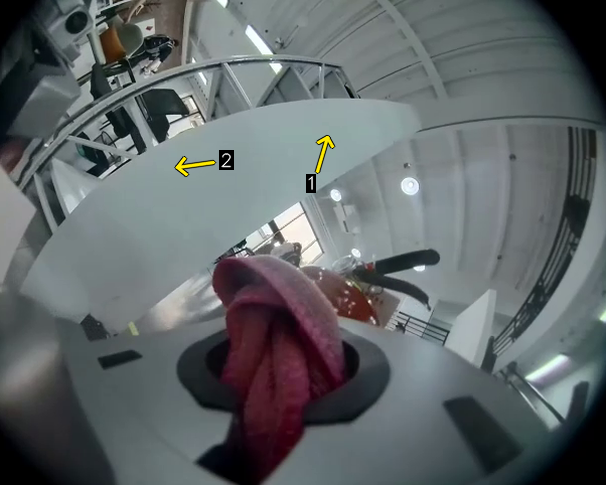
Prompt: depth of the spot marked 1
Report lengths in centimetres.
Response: 44.8 centimeters

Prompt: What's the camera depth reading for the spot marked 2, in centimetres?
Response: 24.7 centimeters

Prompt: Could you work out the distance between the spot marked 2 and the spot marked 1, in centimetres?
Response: 45.1 centimeters

